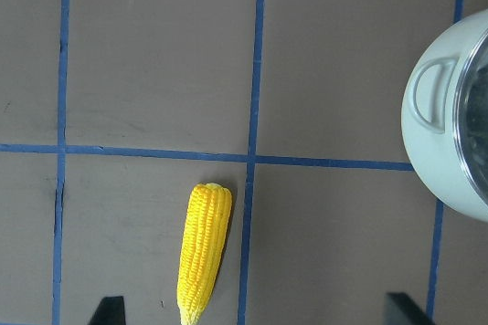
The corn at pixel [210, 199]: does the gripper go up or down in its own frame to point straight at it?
You'd move down.

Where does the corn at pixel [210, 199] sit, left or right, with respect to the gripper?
It's left for the corn at pixel [210, 199].

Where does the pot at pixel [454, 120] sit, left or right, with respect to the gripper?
It's right for the pot at pixel [454, 120].

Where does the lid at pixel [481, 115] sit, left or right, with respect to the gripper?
It's right for the lid at pixel [481, 115].

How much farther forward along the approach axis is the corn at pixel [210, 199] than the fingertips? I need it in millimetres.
328 millimetres forward.

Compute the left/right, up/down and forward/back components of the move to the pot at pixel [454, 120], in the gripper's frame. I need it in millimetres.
You'd move 205 millimetres right, 63 millimetres up and 235 millimetres forward.

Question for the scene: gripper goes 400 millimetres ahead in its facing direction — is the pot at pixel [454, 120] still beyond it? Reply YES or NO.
NO

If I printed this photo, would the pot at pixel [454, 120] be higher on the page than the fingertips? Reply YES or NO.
YES.

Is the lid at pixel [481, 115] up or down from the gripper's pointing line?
It's up in the gripper's frame.

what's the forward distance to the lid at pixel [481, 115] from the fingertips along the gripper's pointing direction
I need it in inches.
Still 13.2 inches.

